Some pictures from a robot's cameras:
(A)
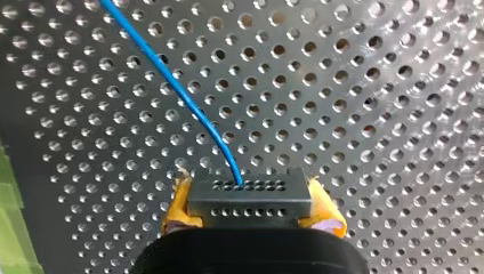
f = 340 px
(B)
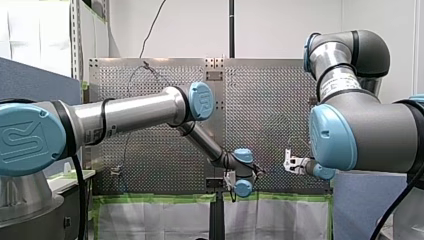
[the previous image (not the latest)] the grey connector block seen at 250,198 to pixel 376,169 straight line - 17.1 cm
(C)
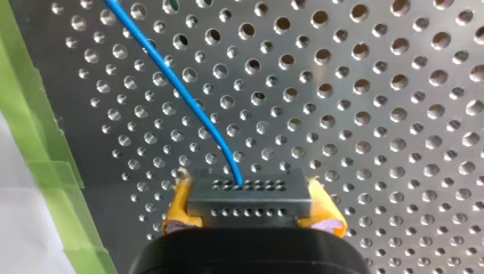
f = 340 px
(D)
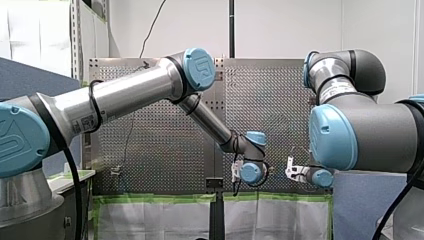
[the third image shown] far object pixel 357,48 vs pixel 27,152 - Pixel 27,152
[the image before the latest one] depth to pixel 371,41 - 18.6 cm
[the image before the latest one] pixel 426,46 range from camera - 18.2 cm
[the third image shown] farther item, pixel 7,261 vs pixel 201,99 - Pixel 7,261
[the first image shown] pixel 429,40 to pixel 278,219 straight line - 17.0 cm
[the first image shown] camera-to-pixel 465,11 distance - 20.6 cm
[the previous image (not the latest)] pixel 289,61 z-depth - 20.2 cm
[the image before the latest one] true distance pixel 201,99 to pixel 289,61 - 6.0 cm
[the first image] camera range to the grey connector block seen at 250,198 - 11.3 cm
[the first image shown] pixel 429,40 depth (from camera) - 21.5 cm
